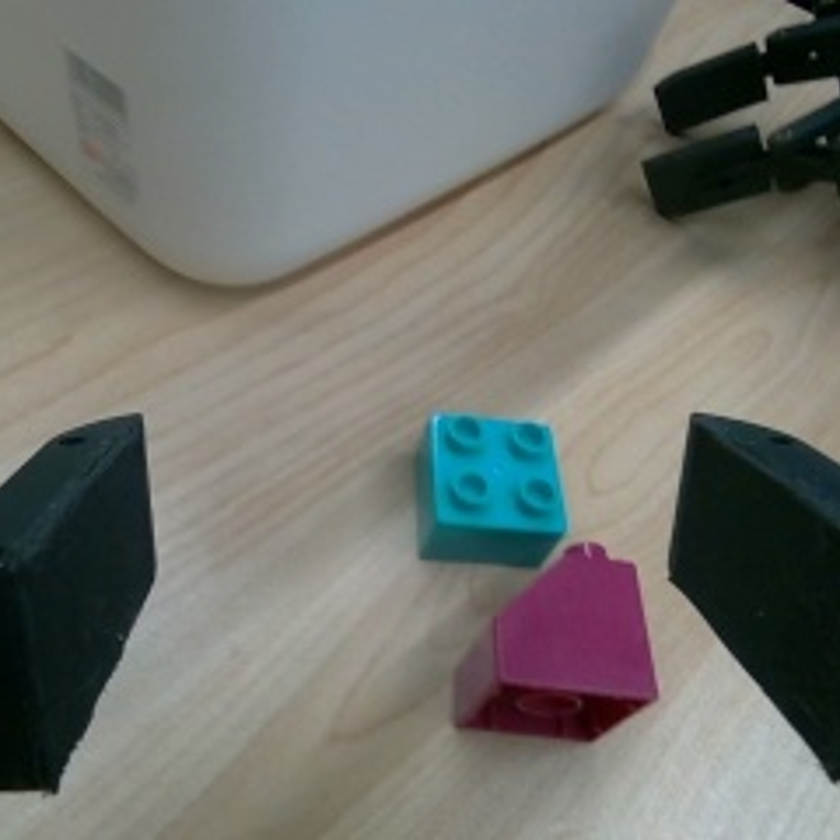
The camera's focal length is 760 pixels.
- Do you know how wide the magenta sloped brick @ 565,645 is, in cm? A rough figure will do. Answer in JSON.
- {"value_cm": 3}
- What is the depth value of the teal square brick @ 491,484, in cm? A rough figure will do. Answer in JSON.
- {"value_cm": 18}
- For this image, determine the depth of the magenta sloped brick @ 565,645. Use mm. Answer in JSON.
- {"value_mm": 145}
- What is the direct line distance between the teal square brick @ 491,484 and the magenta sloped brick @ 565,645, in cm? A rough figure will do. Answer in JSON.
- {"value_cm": 4}
